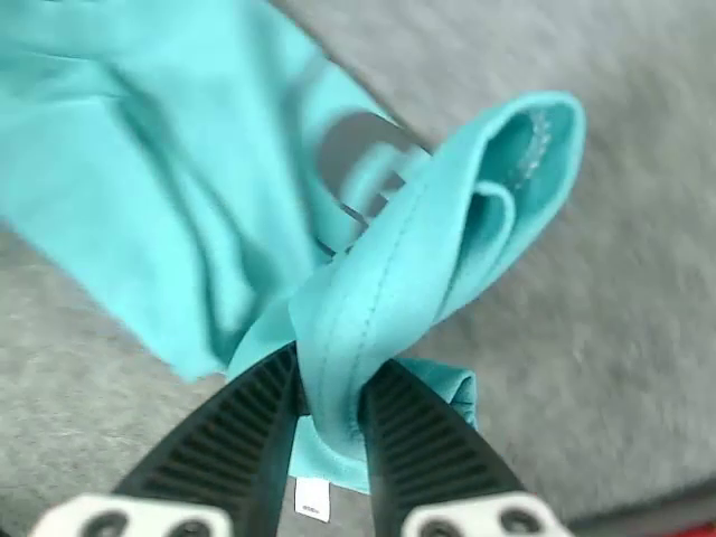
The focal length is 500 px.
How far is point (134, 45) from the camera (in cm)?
19.7
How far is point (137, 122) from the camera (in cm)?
20.5
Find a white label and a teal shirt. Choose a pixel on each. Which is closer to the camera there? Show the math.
White label: at (311, 489), depth ≈ 26.6 cm
Teal shirt: at (199, 167), depth ≈ 21.2 cm
Comparison: 21.2 < 26.6
Answer: teal shirt
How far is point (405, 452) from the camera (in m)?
0.092
